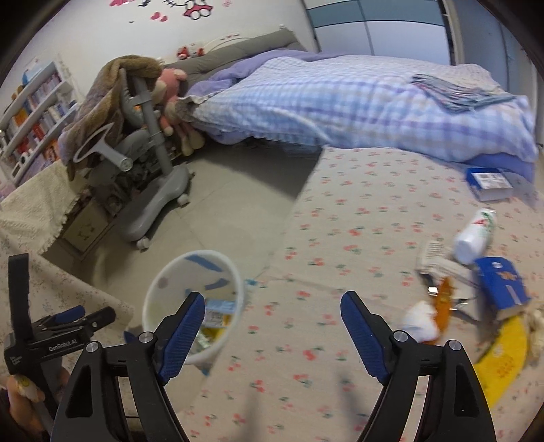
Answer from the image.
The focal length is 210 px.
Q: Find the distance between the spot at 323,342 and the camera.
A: About 18.5 cm.
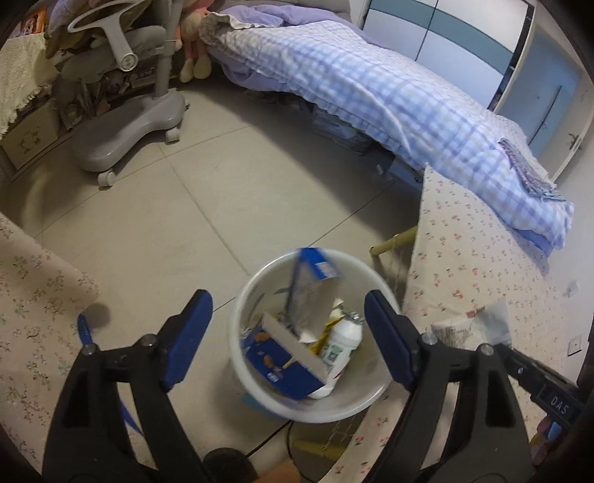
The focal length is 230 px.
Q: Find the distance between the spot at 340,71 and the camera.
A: About 54.2 cm.
